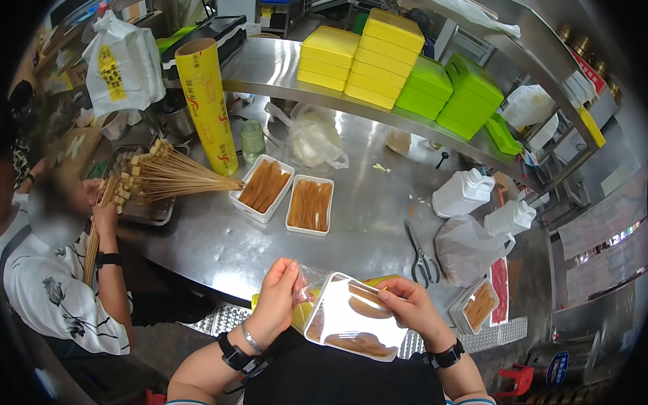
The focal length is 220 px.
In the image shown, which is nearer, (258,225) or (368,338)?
(368,338)

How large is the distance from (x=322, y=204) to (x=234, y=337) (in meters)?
0.445

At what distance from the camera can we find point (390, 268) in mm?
595

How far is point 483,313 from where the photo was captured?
507 millimetres

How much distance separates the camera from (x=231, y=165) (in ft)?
2.038

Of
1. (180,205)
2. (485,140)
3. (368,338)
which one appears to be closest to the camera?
(368,338)

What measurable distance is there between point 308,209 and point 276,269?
0.980ft

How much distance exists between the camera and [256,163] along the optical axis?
613 mm

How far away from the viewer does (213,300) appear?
1056 millimetres

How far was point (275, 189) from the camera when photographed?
59.4 centimetres

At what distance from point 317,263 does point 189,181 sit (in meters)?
0.411

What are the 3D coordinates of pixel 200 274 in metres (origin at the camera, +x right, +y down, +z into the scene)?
(-0.327, 0.191, 0.500)

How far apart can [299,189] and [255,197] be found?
136 millimetres

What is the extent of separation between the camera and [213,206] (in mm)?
600

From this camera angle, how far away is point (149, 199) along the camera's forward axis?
20.57 inches

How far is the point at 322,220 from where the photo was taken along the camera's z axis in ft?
2.071

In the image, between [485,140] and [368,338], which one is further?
[485,140]

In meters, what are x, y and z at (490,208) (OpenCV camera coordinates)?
(0.721, 0.027, 0.763)

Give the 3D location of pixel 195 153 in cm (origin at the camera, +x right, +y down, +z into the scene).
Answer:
(-50.8, -19.4, 75.2)

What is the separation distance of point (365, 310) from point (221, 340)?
0.770 ft

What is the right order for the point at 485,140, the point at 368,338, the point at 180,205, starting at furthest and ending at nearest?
1. the point at 180,205
2. the point at 485,140
3. the point at 368,338

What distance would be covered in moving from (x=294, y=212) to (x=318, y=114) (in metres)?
0.322
